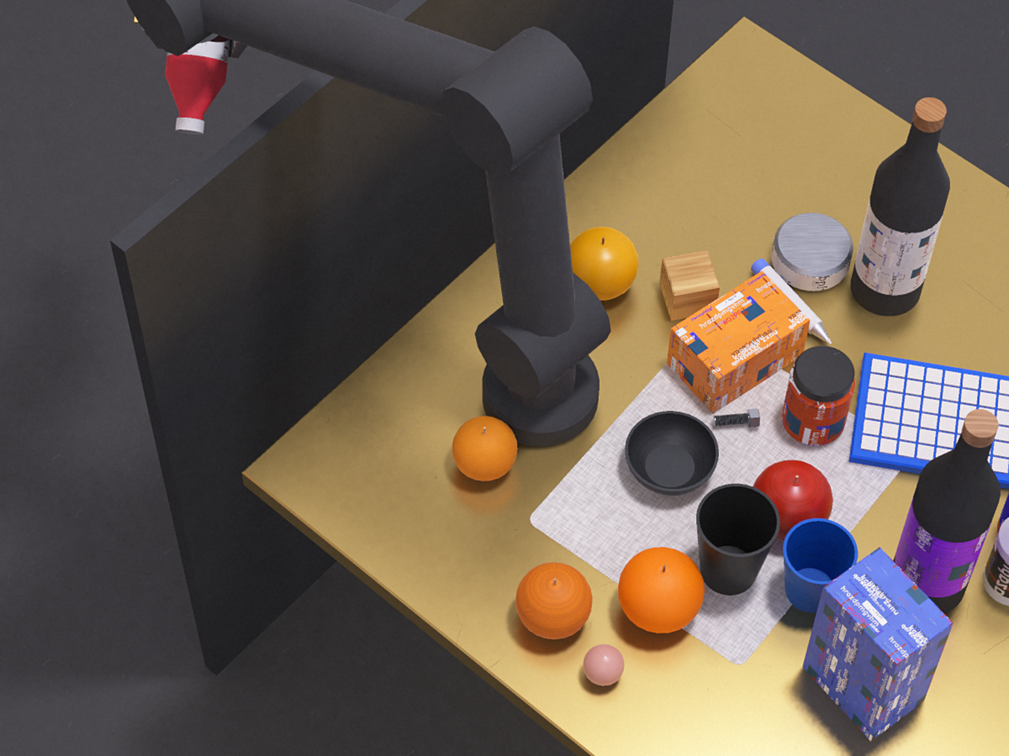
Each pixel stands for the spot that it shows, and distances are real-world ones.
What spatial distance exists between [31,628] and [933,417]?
1.214 m

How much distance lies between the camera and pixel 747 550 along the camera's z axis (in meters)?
2.353

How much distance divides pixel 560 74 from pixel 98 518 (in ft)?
4.100

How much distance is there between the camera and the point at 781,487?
7.605 feet

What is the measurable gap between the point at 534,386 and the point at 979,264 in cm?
55.3

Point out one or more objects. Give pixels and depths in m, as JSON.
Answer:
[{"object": "bottle", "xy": [903, 218], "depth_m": 2.373}, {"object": "ball", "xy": [604, 664], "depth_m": 2.253}]

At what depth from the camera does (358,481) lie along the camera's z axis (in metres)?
2.403

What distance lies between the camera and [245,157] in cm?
226.6

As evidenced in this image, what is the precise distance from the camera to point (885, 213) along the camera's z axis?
238.2 centimetres

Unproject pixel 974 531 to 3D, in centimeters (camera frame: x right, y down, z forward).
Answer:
(43.5, 14.2, 218.7)

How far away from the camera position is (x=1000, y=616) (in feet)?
7.633

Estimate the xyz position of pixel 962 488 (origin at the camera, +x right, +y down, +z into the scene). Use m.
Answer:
(0.416, 0.100, 2.148)

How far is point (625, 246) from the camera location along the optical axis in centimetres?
248.3

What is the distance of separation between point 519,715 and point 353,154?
33.04 inches

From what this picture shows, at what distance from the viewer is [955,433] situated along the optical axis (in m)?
2.423

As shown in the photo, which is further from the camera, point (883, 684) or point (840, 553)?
point (840, 553)

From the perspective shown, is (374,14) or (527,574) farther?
(527,574)

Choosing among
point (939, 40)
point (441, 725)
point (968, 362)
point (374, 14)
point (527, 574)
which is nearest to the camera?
point (374, 14)
